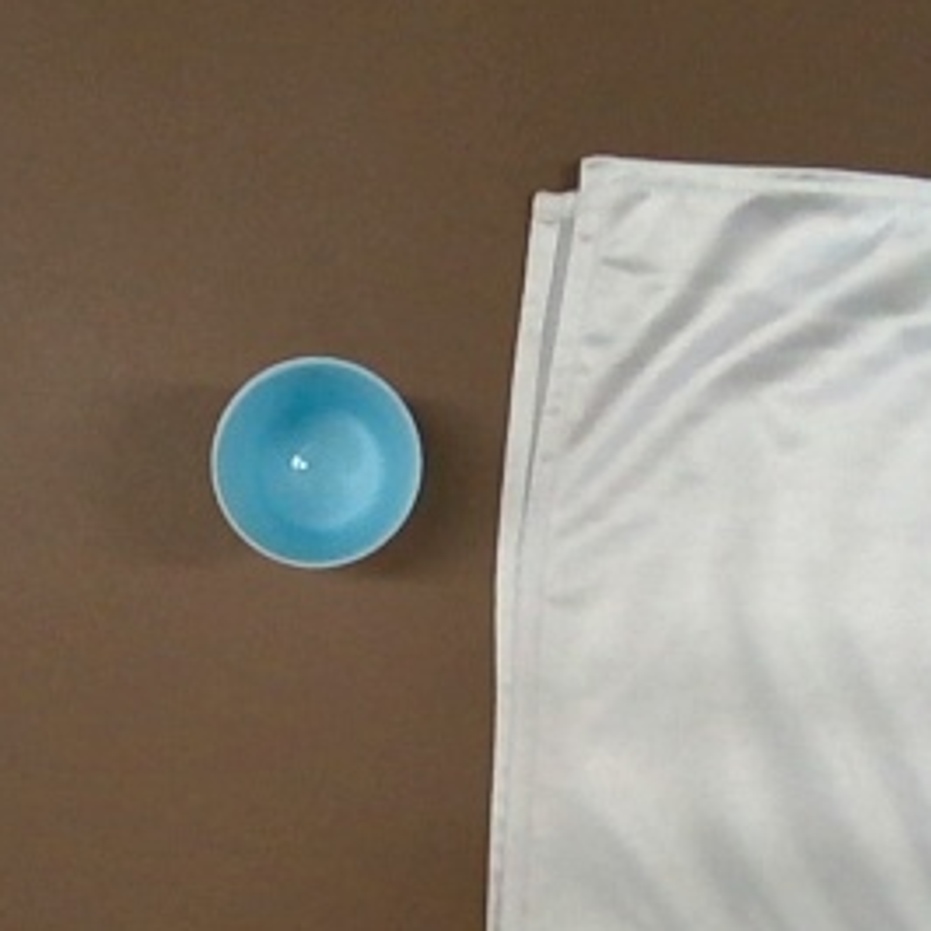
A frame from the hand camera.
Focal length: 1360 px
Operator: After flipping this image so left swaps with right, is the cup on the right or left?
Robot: Right.
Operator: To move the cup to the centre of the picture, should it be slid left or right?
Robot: Right.
